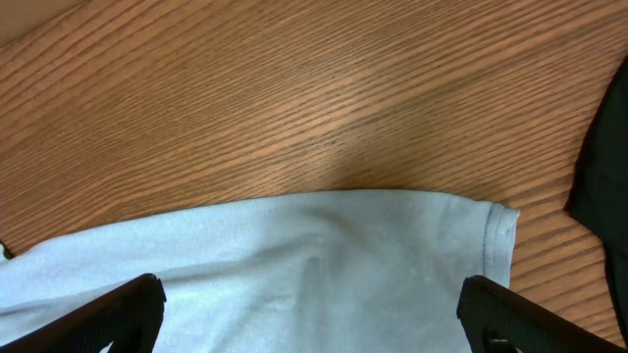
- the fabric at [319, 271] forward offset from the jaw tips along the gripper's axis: 10.5cm
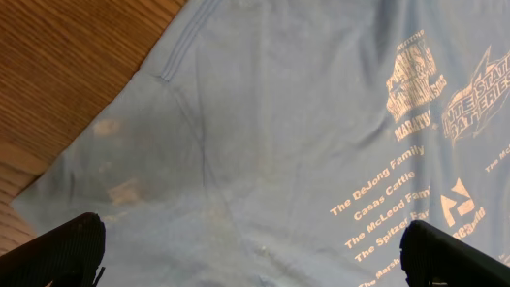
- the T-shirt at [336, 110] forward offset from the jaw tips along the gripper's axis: 17.9cm
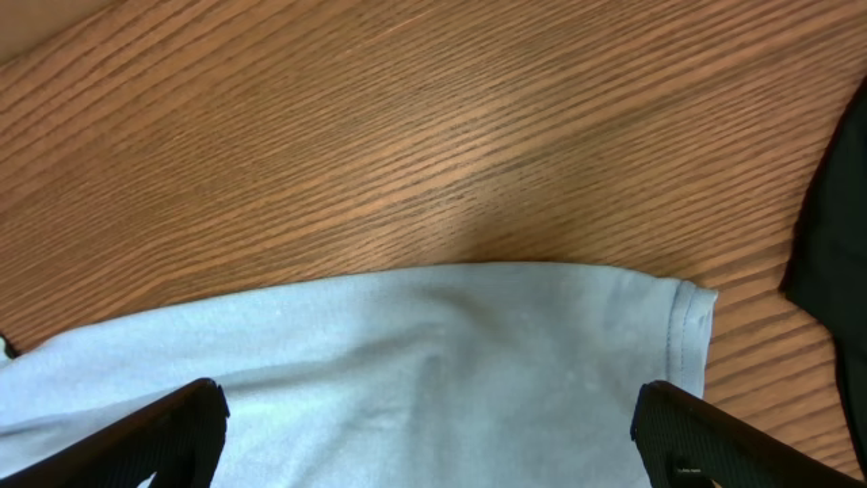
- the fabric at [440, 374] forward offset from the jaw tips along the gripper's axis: 10.5cm
